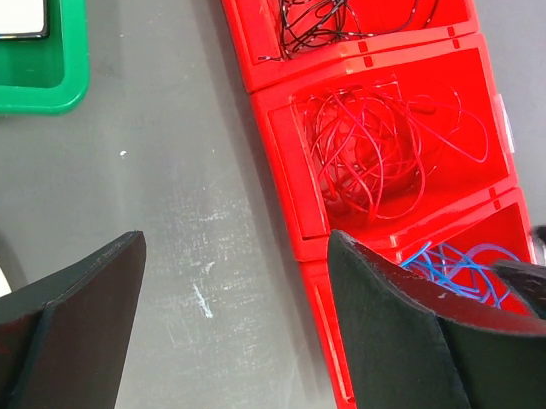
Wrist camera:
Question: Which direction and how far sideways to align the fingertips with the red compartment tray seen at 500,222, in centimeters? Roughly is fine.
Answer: About 21cm right.

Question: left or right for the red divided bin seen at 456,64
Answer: Looks like right.

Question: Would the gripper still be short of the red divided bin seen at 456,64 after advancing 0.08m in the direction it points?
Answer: yes

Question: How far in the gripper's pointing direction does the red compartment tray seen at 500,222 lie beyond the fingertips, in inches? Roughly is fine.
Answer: Roughly 4in ahead of the tips.

